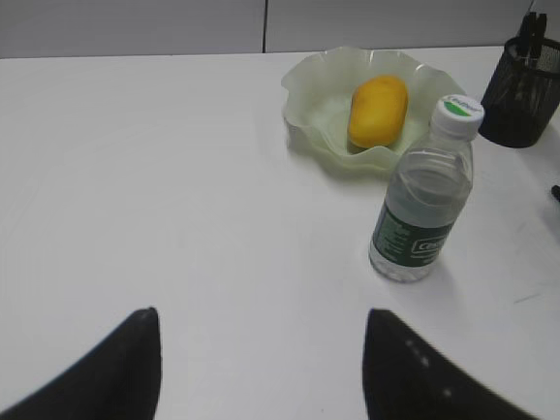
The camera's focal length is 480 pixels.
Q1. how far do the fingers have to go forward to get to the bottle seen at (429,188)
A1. 23.4 centimeters

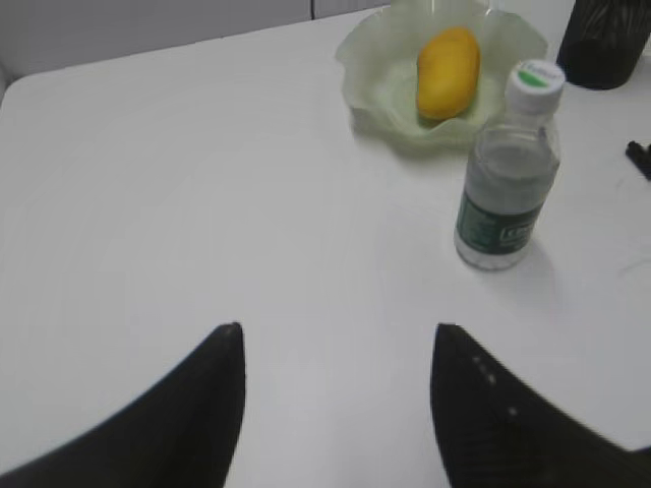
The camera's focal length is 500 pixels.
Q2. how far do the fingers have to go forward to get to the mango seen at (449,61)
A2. 42.4 centimeters

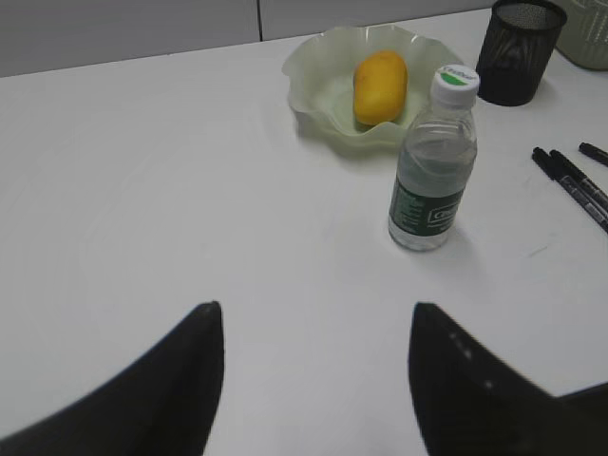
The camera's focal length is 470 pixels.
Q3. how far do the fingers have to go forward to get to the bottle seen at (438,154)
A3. 24.2 centimeters

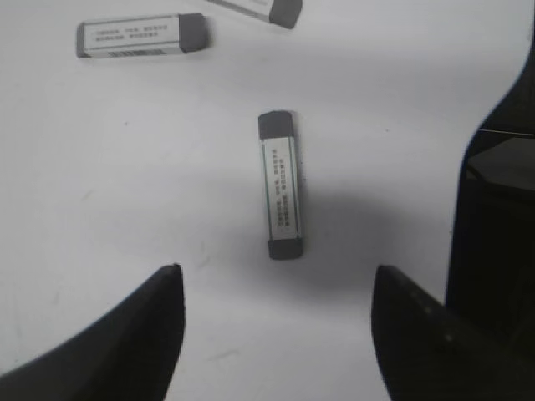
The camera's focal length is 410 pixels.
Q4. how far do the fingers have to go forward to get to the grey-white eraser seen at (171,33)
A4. 10.2 centimeters

